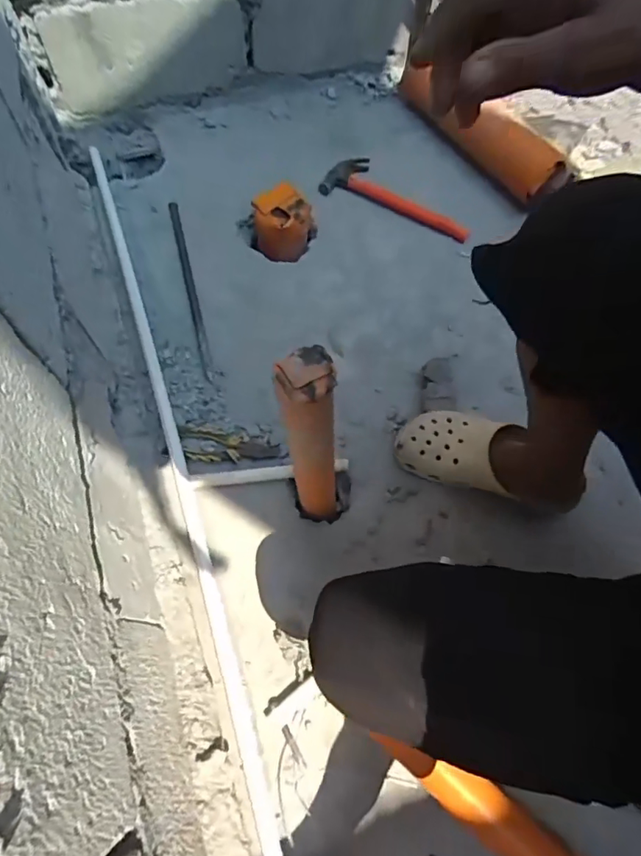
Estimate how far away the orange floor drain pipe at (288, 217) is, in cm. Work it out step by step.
Edges: (284, 182), (284, 263)
Physical size ≈ 15.9 cm
Size in pixels = 263 - 182 = 81 px
Focal length ≈ 510 px
Depth = focal length × physical size / size in pixels = 510 × 15.9 / 81 = 100.1 cm
